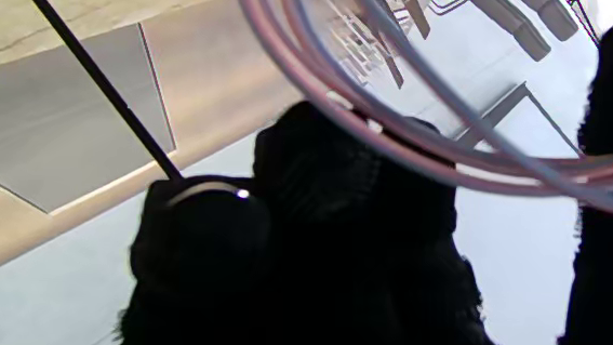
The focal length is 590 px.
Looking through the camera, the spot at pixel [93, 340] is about 51.3 cm away.
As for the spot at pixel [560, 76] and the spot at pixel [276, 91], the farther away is the spot at pixel [560, 76].
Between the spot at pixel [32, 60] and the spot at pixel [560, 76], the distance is 96.6 cm.
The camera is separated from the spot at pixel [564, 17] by 116.4 cm.
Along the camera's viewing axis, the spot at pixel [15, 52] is 49.4 cm out.
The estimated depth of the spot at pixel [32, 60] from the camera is 55.3 cm.
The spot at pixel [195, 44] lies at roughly 65.3 cm from the camera.
